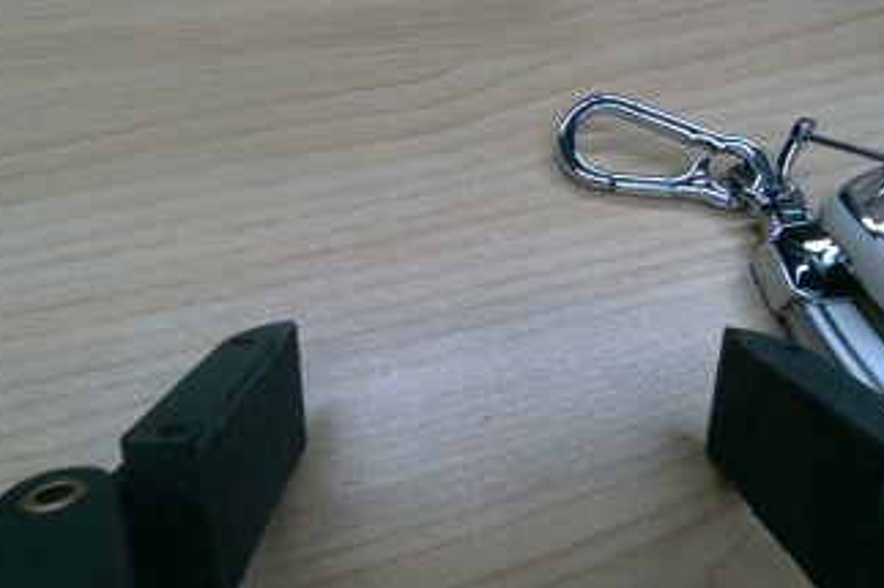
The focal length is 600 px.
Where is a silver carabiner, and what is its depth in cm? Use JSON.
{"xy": [691, 184], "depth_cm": 13.1}
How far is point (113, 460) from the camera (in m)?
0.102
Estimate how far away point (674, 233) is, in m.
0.127
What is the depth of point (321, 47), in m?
0.156
